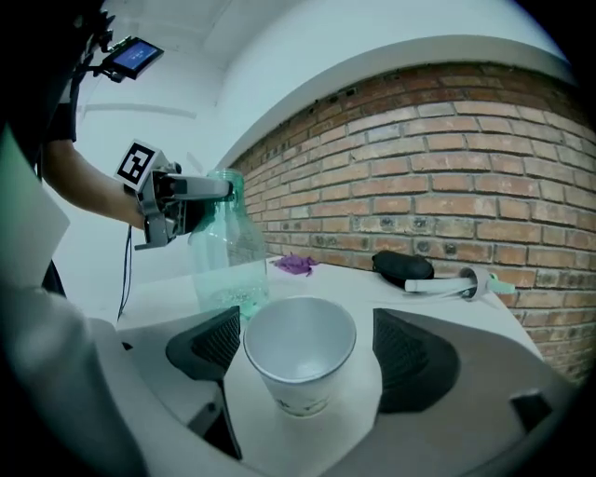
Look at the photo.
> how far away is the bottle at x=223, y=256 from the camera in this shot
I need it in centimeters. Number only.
17.7
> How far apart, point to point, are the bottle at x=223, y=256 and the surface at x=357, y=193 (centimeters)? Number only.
42.1
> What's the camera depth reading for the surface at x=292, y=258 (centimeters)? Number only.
51.3
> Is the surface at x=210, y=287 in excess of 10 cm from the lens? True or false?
true
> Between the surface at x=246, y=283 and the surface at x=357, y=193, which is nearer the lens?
surface at x=246, y=283
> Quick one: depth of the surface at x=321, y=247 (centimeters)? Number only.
54.1
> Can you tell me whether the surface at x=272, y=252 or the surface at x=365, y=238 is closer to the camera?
surface at x=365, y=238
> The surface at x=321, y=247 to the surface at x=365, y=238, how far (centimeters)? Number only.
17.4
